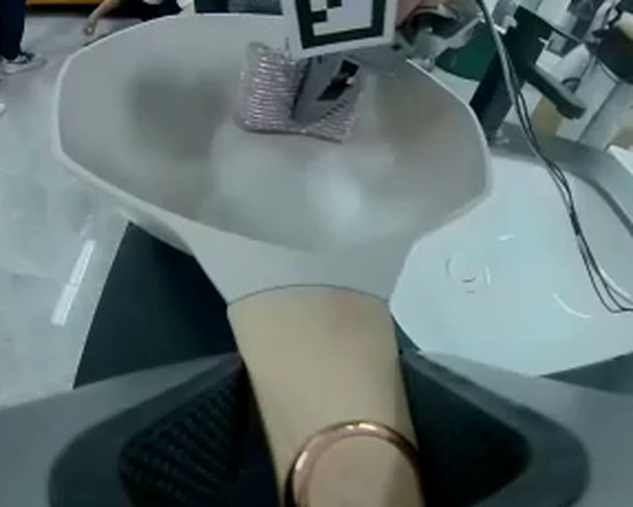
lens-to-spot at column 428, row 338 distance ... 0.238 m
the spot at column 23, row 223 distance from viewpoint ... 0.999 m
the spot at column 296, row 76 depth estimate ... 0.265 m
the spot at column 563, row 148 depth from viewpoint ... 0.488 m
